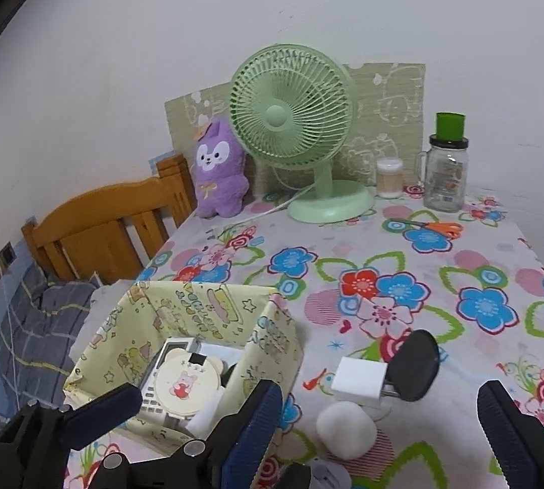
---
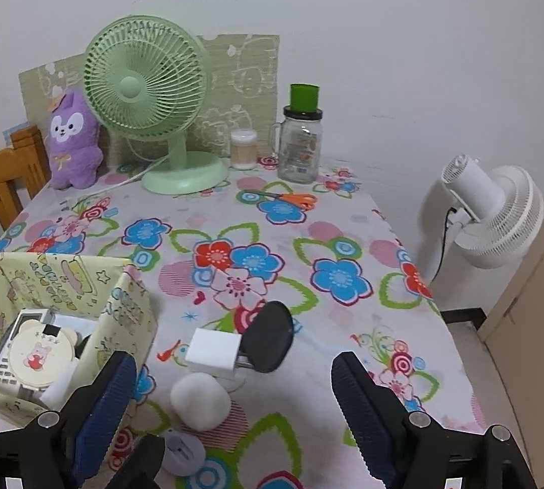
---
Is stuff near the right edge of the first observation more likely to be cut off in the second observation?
no

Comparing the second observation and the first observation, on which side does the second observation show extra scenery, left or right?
right

